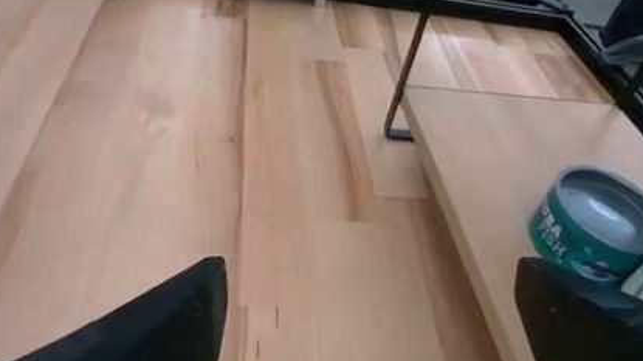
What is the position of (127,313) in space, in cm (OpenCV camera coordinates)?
(-3.0, 2.0, 7.7)

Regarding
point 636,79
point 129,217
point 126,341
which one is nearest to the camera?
point 126,341

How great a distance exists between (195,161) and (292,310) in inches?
5.17

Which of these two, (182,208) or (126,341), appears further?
(182,208)

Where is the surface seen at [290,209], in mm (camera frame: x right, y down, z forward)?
(-20, 19, 333)

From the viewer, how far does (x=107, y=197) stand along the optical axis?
1.028ft

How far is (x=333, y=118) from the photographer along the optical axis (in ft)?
1.355

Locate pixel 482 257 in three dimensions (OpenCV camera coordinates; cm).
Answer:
(8.7, 4.2, 26.9)

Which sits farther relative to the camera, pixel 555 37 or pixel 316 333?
pixel 555 37

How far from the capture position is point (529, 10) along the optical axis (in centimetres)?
61.6

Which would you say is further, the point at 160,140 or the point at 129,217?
the point at 160,140

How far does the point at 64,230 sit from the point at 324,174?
6.69 inches

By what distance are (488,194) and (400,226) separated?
0.063 metres

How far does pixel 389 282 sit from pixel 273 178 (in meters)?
0.108

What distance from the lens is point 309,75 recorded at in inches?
17.81

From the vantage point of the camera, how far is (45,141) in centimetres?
33.8

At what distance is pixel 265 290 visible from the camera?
285 millimetres

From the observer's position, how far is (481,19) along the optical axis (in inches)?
23.91

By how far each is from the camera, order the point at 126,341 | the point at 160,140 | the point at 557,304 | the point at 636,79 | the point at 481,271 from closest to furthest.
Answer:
the point at 126,341 → the point at 557,304 → the point at 481,271 → the point at 160,140 → the point at 636,79

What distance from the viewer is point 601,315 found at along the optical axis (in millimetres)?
77

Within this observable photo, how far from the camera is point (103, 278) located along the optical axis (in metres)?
0.273

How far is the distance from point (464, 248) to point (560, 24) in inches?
18.31

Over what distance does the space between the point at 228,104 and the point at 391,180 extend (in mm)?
142
